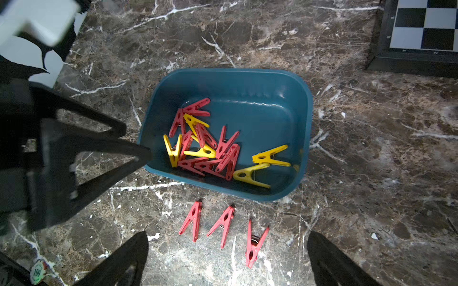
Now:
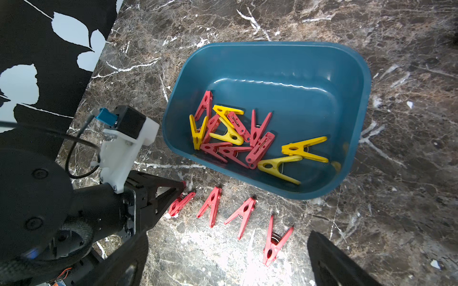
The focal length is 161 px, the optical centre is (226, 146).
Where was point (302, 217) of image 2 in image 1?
[275, 216]
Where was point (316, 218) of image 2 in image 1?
[287, 215]
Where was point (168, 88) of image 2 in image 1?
[139, 109]
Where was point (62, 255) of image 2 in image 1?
out of view
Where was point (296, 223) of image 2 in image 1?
[270, 223]
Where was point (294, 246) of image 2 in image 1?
[271, 244]
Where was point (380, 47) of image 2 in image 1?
[318, 71]
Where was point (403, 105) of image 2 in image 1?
[339, 115]
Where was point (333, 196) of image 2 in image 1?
[298, 194]
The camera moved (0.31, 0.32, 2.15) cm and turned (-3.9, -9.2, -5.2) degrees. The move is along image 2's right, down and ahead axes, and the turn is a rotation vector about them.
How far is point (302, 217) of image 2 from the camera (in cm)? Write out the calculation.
Same point in image 1: (275, 216)
Lens distortion: small, but non-square pixels can throw off triangulation
Estimated depth: about 20.7 cm
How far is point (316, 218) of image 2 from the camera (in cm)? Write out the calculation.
Same point in image 1: (287, 215)
Lens distortion: small, but non-square pixels can throw off triangulation
Estimated depth: about 20.1 cm
